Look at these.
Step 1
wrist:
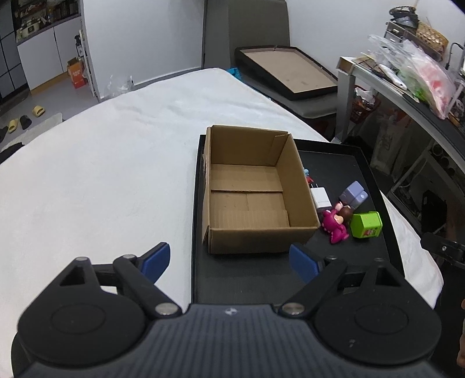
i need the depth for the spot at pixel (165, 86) 65.4 cm
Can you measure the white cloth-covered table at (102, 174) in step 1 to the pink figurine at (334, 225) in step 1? 48.9 cm
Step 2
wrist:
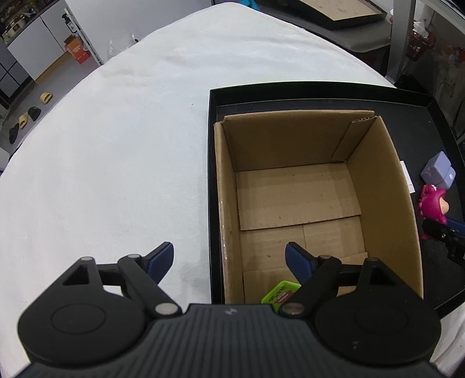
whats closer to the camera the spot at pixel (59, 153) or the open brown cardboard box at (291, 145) the open brown cardboard box at (291, 145)
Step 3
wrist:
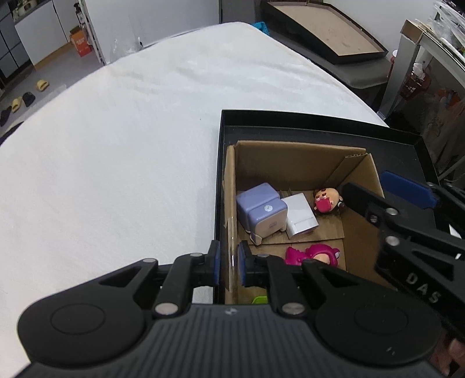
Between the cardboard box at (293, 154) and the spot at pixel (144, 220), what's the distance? 20.2 cm
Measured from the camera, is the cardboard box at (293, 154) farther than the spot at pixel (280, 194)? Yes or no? no
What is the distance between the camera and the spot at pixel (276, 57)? 43.5 cm
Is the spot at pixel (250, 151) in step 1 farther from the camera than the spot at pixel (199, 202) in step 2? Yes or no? yes
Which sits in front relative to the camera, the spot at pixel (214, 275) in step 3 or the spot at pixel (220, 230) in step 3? the spot at pixel (214, 275) in step 3
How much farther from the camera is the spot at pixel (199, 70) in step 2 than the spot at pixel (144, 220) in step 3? 8.4 cm
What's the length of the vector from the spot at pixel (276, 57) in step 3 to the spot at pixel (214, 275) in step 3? 51.1 cm
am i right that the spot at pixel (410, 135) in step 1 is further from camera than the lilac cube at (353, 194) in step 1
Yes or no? yes
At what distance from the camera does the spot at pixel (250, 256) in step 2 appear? 22.2 cm
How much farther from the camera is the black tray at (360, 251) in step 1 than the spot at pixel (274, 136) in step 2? 17.3 cm
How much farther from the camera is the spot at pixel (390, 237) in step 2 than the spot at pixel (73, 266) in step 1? 8.3 cm
